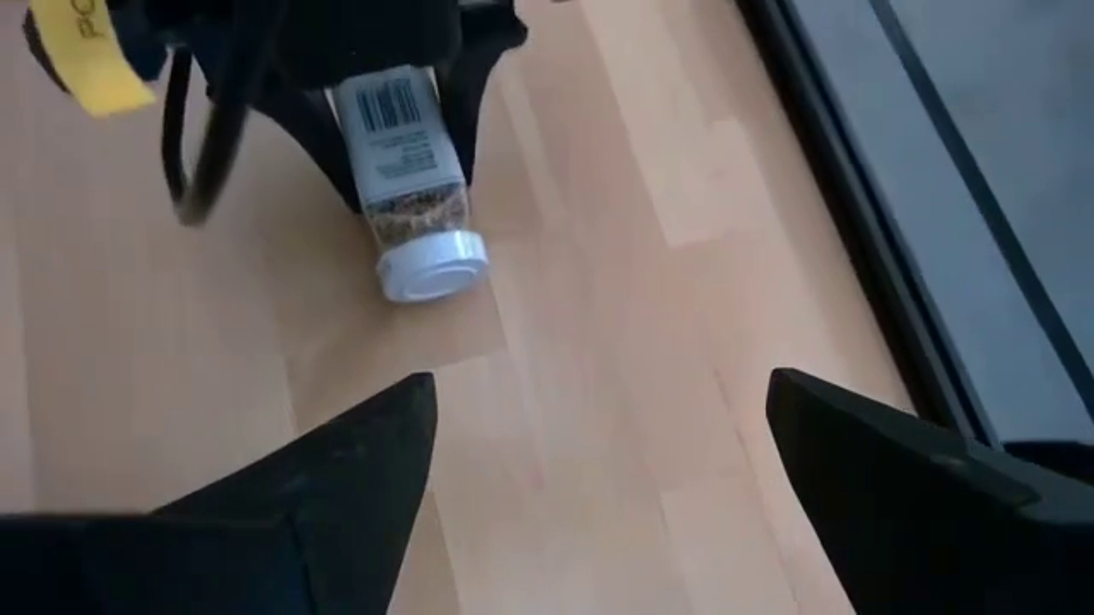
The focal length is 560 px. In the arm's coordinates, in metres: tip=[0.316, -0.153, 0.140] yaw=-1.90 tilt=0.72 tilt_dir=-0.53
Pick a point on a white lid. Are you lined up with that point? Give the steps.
White lid: at (435, 265)
Going straight down, the gripper lands at: (513, 461)
Gap right in the image ≈ -0.038 m
Gap up in the image ≈ 0.069 m
Image right, in the arm's axes = (cos(yaw), sin(yaw)) = (cos(-1.90), sin(-1.90)) = (-0.323, -0.946)
Image up, in the arm's axes = (-sin(yaw), cos(yaw)) = (0.946, -0.323)
Move = gap right * image right + gap up * image up = -0.038 * (-0.323, -0.946) + 0.069 * (0.946, -0.323) = (0.078, 0.014) m
Target = tip + move = (0.316, -0.153) + (0.078, 0.014) = (0.394, -0.139) m
Distance to move = sqrt(0.078^2 + 0.014^2) = 0.079 m
Lined up (within 0.02 m)? 0.079 >= 0.02, so no
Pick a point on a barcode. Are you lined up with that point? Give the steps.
Barcode: at (385, 101)
Going straight down, the gripper lands at: (513, 461)
Gap right in the image ≈ -0.063 m
Gap up in the image ≈ 0.138 m
Image right, in the arm's axes = (cos(yaw), sin(yaw)) = (cos(-1.90), sin(-1.90)) = (-0.323, -0.946)
Image up, in the arm's axes = (-sin(yaw), cos(yaw)) = (0.946, -0.323)
Move = gap right * image right + gap up * image up = -0.063 * (-0.323, -0.946) + 0.138 * (0.946, -0.323) = (0.151, 0.015) m
Target = tip + move = (0.316, -0.153) + (0.151, 0.015) = (0.467, -0.138) m
Distance to move = sqrt(0.151^2 + 0.015^2) = 0.152 m
Lined up (within 0.02 m)? 0.152 >= 0.02, so no
